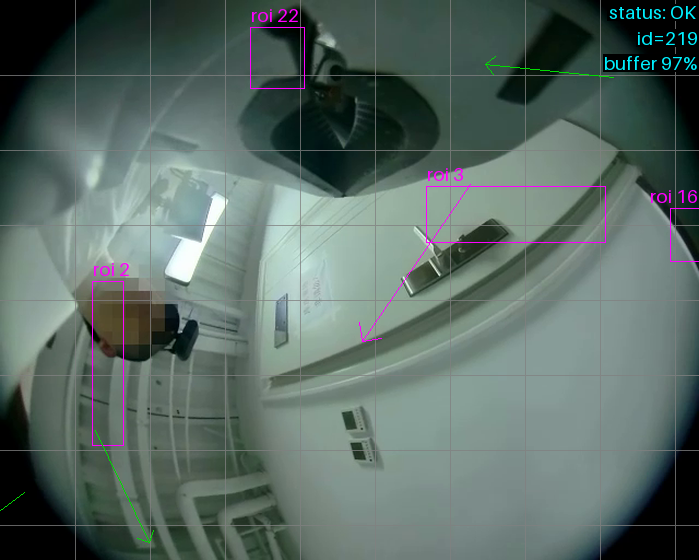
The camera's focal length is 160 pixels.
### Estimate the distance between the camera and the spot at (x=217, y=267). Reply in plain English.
1.413 metres from the camera.

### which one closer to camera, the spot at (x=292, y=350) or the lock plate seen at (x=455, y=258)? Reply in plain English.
Pretty sure it's the lock plate seen at (x=455, y=258).

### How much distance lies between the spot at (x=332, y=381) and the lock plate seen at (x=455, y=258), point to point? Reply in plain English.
Around 0.646 metres.

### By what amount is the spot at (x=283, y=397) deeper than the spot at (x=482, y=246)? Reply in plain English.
That's about 0.333 metres.

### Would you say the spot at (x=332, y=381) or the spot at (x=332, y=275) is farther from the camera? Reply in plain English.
The more distant is the spot at (x=332, y=275).

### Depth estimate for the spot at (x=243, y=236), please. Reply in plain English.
Roughly 1.763 metres.

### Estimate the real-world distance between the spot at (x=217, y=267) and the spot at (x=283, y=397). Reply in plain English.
Somewhere around 1.364 metres.

